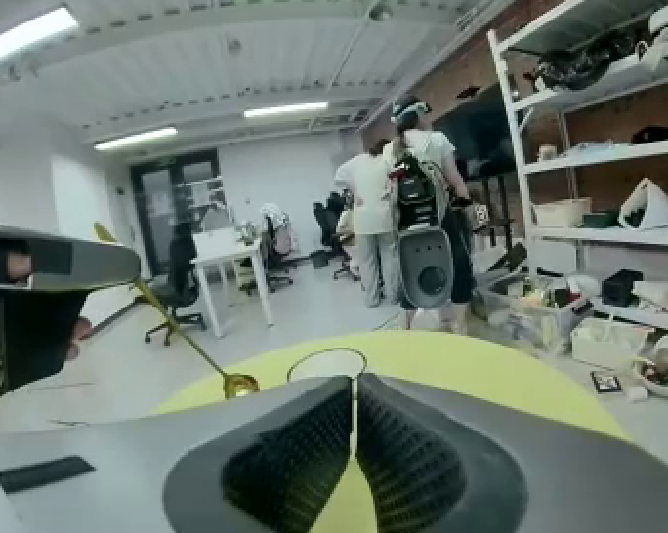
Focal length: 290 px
ok so the surface at <504, 34> and the surface at <159, 159>, which one is further away from the camera in this shot The surface at <159, 159>
ok so the surface at <194, 116> and the surface at <483, 325>, which one is further away from the camera in this shot The surface at <194, 116>
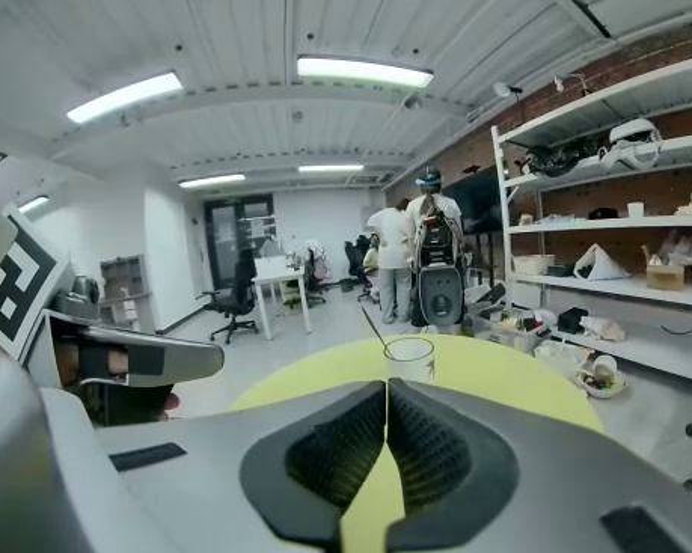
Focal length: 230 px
ok so the surface at <532, 237> and the surface at <528, 259>, which one is further away from the camera in this shot The surface at <532, 237>
ok so the surface at <198, 103> and the surface at <189, 311>, which one is further away from the camera in this shot The surface at <189, 311>
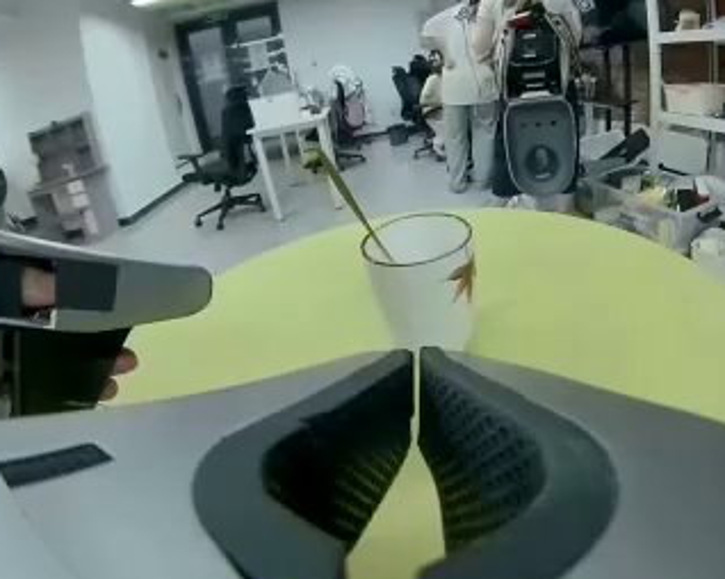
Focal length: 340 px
ok so the surface at <479, 206> and the cup at <420, 279>, which one is further away from the camera in this shot The surface at <479, 206>
ok so the surface at <263, 210> and the surface at <279, 176>, which one is further away from the camera in this shot The surface at <279, 176>
